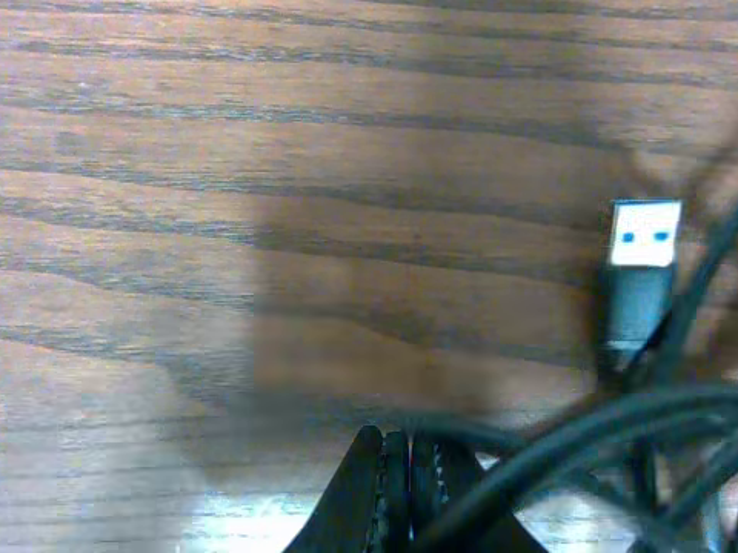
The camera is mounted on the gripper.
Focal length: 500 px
Need depth of the spot at (683, 152) from the camera. Use mm.
104 mm
The spot at (688, 504) closer than 200 mm to the lens? Return a boolean.
true
Depth of the spot at (8, 89) from the viewer in mm?
107 mm
Camera-to-spot at (297, 28) range in mm?
105 mm
Is the spot at (375, 476) more remote from the camera than the spot at (603, 437)? Return a boolean.
false
Work out how far the spot at (2, 91) is from the camera's viewpoint. Use mm.
107 mm
